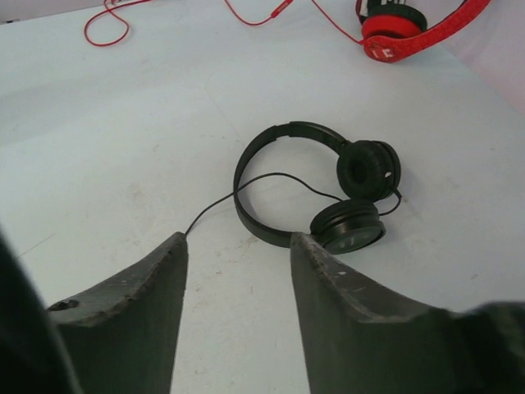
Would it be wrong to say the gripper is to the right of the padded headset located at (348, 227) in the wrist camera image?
yes
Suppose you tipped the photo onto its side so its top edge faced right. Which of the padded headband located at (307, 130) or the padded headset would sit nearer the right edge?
the padded headband
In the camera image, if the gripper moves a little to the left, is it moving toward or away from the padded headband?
away from
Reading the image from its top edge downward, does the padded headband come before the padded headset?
yes
